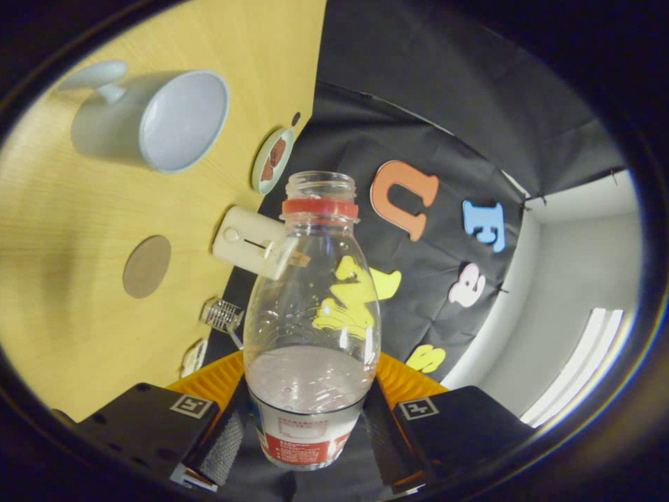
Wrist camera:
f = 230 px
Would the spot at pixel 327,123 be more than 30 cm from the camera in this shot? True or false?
True.

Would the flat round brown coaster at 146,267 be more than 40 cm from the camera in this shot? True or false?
False.

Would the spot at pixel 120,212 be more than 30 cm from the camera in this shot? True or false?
False.

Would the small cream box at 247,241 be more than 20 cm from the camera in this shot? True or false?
True.

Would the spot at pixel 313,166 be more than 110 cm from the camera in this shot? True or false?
False.

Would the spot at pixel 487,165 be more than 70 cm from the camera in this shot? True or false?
True.

